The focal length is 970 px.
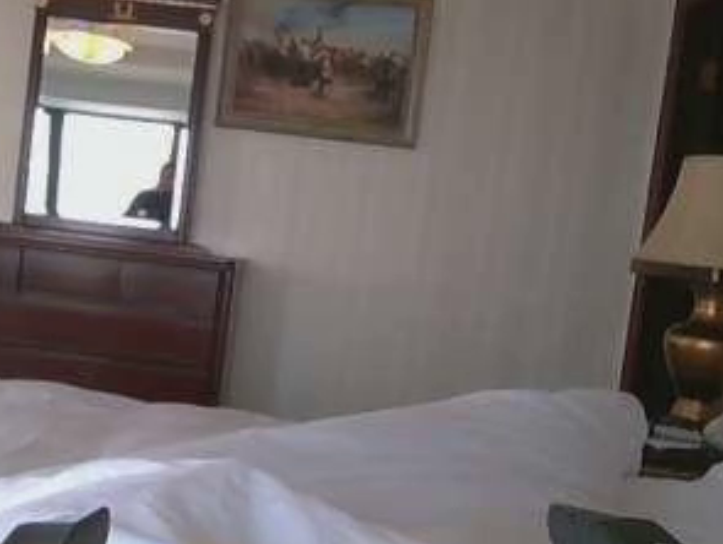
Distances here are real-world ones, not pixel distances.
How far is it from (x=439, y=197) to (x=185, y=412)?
7.154 feet

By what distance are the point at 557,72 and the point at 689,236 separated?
144.9 cm

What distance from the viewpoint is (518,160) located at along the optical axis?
12.476 ft

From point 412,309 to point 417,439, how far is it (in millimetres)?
2777

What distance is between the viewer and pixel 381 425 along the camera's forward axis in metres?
1.03

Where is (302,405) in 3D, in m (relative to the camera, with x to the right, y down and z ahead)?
(-0.235, 0.525, 3.783)

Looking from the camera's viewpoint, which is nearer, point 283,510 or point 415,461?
point 283,510

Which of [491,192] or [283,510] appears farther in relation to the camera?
[491,192]

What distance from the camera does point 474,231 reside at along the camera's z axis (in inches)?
149.69

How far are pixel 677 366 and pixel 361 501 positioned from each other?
1942mm

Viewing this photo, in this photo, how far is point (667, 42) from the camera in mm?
3816

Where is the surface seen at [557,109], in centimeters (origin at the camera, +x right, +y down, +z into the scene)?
(74.2, -62.2, 380.5)

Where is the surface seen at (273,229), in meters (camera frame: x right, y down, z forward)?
(-0.347, -0.165, 3.756)

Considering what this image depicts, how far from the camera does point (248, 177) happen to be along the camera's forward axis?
374.3 cm

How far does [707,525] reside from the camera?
5.381ft

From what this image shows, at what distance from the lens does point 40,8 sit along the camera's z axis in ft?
11.84

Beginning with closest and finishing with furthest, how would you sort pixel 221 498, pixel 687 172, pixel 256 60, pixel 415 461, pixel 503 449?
pixel 221 498
pixel 415 461
pixel 503 449
pixel 687 172
pixel 256 60

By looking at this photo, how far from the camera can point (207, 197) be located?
3.73 meters

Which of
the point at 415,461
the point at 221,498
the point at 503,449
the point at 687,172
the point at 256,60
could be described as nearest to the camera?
the point at 221,498

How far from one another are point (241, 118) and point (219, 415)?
211.7cm

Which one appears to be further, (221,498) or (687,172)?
(687,172)

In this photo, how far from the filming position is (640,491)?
71.36 inches

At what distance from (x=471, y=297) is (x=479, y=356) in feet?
0.76
